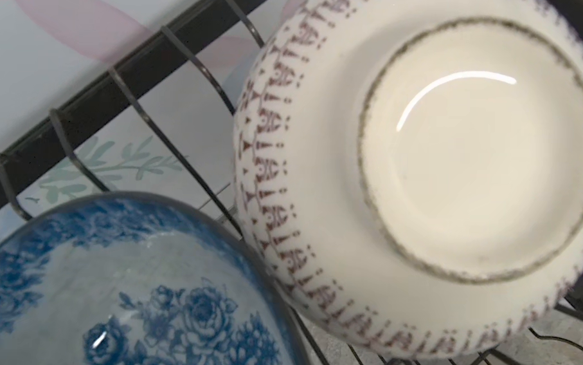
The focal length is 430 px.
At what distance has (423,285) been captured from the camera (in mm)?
94

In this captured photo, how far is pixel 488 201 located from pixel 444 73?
0.99 inches

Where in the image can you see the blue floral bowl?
[108,363]

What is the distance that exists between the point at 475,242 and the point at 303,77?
49mm

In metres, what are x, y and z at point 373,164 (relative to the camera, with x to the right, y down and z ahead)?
(0.016, -0.003, 0.083)

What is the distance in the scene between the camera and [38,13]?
0.801ft

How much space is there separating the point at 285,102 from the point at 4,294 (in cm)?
9.9

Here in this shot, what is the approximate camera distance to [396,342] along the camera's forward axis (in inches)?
4.05

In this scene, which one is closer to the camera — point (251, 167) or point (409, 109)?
point (409, 109)

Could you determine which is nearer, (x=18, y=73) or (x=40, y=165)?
(x=40, y=165)

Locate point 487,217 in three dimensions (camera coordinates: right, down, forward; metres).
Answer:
(0.039, 0.006, 0.083)

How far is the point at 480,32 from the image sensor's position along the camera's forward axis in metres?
0.082

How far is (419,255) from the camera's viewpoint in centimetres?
8.3

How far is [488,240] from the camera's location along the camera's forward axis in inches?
3.25

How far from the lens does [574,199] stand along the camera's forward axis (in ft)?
0.273

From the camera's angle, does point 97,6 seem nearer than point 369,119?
No

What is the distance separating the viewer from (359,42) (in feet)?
0.308
